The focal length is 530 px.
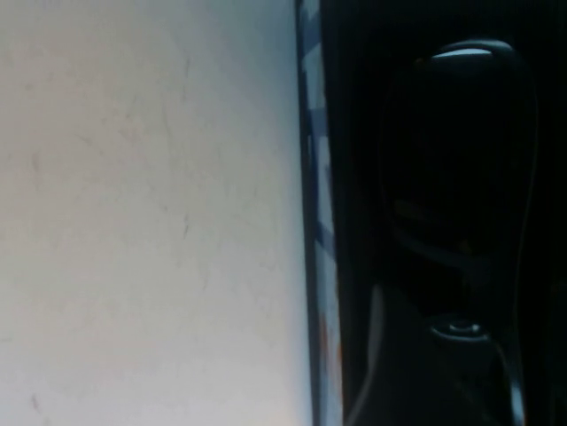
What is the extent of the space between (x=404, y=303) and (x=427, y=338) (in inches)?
0.52

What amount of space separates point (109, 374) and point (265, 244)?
0.067 meters

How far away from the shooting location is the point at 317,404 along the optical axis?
18.5 centimetres

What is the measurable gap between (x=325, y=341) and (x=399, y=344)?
3.56 inches

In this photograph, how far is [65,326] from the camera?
172 mm

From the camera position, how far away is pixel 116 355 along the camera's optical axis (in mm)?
175

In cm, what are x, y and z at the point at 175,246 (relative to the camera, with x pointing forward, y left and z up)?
(17.2, 3.2, -0.9)

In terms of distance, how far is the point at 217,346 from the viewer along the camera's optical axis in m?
0.179

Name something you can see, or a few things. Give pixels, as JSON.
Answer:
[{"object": "glasses", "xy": [460, 160]}]

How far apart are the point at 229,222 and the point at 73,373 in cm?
7.1

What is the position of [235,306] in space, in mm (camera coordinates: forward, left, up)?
(177, 14, -29)

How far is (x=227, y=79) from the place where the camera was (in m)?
0.165

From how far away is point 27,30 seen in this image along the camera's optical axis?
0.158 metres

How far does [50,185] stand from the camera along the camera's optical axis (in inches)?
6.51

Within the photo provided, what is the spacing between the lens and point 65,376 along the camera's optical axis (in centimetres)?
17.5
